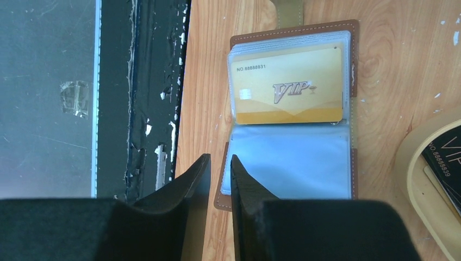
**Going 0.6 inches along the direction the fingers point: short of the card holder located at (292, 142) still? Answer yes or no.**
Yes.

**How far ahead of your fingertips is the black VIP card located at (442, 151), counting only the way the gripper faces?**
0.3 inches along the approach axis.

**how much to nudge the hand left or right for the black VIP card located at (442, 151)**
Close to 5.8 inches right.

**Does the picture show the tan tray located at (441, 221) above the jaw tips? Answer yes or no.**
No.

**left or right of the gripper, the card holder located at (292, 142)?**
I'm going with right.

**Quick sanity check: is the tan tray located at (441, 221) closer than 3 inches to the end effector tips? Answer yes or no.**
No.

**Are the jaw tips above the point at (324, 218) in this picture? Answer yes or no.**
Yes.

